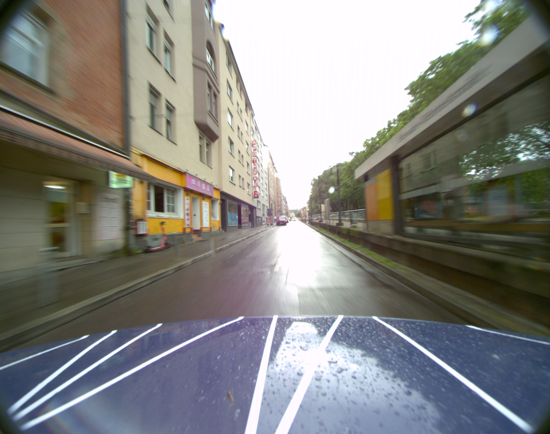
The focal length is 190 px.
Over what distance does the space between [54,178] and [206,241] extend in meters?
7.86

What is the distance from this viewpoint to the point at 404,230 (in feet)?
18.7

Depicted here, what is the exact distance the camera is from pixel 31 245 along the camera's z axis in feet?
14.5

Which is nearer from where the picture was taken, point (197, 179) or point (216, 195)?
point (197, 179)

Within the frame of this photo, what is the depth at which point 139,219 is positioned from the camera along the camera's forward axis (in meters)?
7.45

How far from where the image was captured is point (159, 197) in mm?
11298

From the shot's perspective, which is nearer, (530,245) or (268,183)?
(530,245)

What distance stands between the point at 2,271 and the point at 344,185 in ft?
175

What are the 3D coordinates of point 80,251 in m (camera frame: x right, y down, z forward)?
(-5.80, 0.96, 5.73)

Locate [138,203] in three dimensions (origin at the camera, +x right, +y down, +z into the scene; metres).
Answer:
(-5.32, -0.59, 7.47)

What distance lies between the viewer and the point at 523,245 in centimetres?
267

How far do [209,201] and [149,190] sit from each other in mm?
5199

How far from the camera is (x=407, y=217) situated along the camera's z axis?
226 inches

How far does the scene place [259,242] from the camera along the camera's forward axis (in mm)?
13058

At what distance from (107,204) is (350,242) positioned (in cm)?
1027

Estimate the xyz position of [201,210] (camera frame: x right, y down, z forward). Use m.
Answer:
(-4.80, -0.54, 12.37)

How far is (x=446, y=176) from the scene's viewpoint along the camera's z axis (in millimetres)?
21324

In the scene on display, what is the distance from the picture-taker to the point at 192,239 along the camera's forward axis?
11.6 metres

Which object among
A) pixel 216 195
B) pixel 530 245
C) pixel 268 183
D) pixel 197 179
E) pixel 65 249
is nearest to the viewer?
pixel 530 245

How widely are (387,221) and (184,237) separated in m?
9.52

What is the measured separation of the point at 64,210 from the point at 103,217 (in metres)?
1.59

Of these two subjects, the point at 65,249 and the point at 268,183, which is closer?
the point at 65,249

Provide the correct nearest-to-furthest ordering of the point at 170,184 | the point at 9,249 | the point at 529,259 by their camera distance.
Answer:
the point at 529,259
the point at 9,249
the point at 170,184
